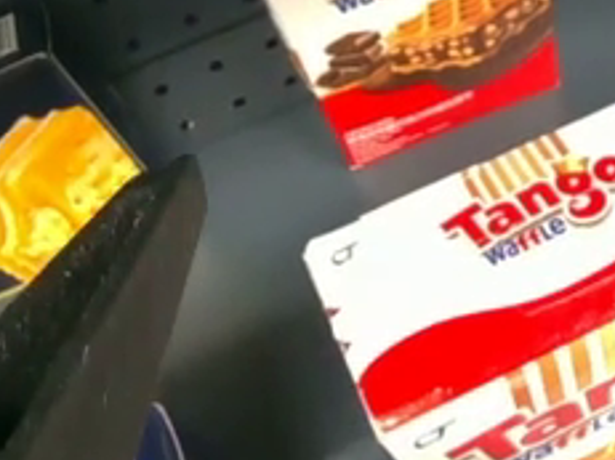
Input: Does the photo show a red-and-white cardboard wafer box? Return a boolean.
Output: true
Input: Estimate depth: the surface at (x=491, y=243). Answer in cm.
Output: 17.7
